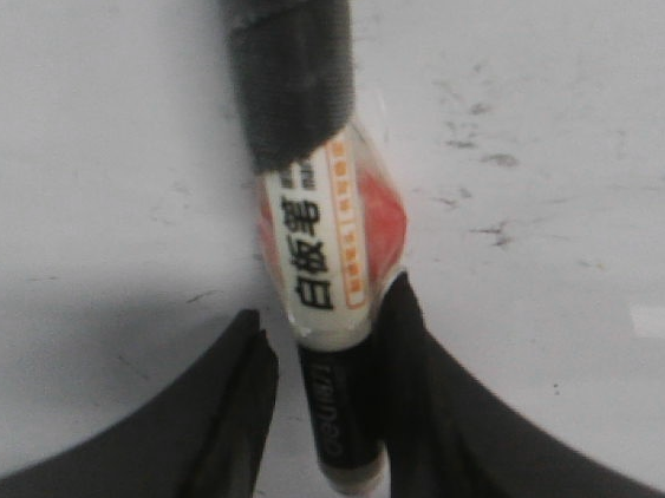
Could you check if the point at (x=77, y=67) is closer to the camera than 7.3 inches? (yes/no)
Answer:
Yes
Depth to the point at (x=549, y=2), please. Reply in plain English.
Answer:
The point at (x=549, y=2) lies at roughly 3.9 inches from the camera.
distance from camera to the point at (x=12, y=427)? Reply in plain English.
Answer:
Measured from the camera, the point at (x=12, y=427) is 6.6 inches away.
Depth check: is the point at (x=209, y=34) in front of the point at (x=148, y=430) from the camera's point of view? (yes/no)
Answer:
No
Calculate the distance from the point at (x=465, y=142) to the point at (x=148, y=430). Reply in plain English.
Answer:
Straight-line distance, the point at (x=465, y=142) to the point at (x=148, y=430): 3.0 inches.
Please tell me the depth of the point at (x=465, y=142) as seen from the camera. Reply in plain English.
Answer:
The estimated depth of the point at (x=465, y=142) from the camera is 4.4 inches.
